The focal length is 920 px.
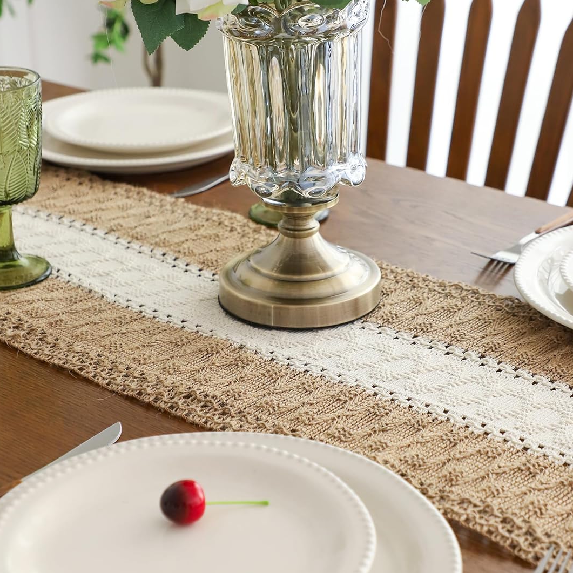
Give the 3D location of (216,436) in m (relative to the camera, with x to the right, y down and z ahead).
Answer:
(-0.05, 0.10, 0.64)

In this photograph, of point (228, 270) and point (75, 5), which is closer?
point (228, 270)

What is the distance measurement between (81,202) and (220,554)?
0.72m

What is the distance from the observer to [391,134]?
8.24 ft

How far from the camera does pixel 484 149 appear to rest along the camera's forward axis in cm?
237

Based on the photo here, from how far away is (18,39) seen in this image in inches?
132

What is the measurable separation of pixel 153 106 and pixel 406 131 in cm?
119

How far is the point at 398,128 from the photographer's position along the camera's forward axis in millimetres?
2507

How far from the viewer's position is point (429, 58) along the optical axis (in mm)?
1542

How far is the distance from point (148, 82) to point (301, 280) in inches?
103

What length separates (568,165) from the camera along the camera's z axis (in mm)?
2218

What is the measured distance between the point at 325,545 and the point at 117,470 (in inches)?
5.9

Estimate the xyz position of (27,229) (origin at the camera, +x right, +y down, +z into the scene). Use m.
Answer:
(-0.31, -0.07, 1.10)

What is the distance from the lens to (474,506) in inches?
24.5

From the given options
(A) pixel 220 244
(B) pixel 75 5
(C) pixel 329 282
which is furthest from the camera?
(B) pixel 75 5

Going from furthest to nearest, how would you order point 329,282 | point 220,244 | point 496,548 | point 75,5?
point 75,5
point 220,244
point 329,282
point 496,548

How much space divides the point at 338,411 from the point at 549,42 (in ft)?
5.40

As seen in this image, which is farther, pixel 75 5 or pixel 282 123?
pixel 75 5

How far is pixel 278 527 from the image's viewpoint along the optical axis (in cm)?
56

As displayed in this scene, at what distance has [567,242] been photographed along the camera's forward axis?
99cm

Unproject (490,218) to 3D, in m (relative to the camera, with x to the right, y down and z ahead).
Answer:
(0.25, -0.08, 1.11)

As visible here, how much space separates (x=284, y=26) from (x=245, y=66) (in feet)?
0.19

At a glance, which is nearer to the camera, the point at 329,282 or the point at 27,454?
the point at 27,454
